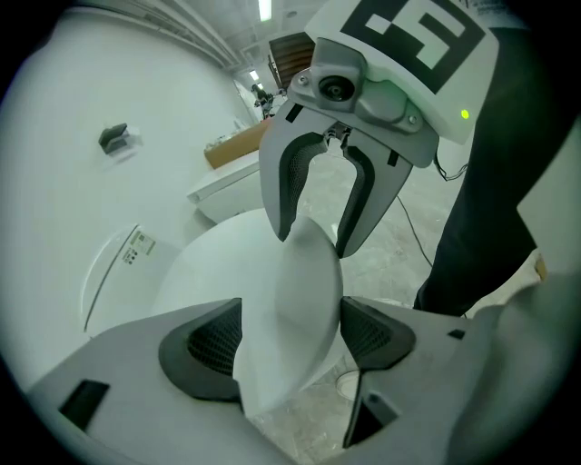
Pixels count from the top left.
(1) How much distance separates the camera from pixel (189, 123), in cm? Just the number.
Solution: 94.6
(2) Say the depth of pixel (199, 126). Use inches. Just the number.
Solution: 43.1
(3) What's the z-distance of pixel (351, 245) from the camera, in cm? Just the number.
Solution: 10.7
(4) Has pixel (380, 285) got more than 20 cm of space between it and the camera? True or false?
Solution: true
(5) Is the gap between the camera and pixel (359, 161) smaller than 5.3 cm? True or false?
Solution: false
